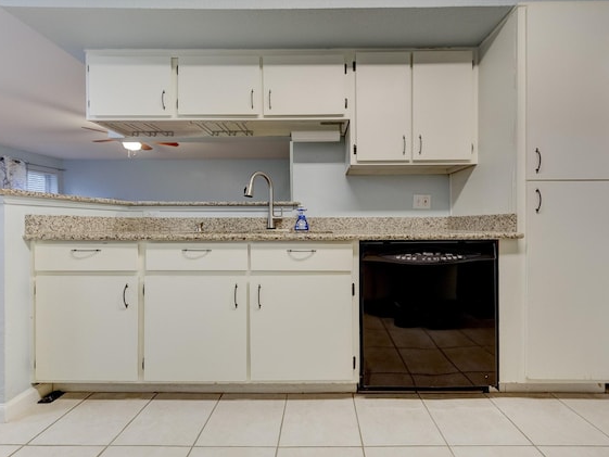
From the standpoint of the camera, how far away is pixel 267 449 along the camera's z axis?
1380 millimetres

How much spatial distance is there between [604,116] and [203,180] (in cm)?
629

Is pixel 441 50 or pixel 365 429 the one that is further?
pixel 441 50

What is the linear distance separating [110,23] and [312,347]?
6.53 ft

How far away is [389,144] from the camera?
2.02 m

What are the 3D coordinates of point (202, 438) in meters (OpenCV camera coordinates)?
(-0.43, 0.89, 1.46)

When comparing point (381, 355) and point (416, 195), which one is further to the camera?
point (416, 195)

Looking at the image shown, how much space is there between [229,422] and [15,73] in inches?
145

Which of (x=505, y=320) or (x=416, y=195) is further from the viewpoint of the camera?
(x=416, y=195)

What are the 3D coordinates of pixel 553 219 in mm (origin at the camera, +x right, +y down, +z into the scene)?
(1251, -43, 1665)

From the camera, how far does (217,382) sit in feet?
5.69

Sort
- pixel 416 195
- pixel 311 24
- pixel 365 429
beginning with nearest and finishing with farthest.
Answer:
pixel 365 429 → pixel 311 24 → pixel 416 195

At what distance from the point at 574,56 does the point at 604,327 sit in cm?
136

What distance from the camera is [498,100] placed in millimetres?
1819

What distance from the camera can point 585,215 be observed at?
5.41 ft

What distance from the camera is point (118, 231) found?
89.0 inches

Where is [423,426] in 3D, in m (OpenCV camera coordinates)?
(0.54, 0.88, 1.50)

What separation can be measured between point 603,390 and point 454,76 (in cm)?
190

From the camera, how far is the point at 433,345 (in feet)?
5.52

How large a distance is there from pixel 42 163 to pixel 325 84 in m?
7.25

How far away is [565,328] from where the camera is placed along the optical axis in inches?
65.3

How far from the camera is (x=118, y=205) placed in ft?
7.49

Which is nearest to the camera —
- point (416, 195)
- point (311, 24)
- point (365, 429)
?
point (365, 429)
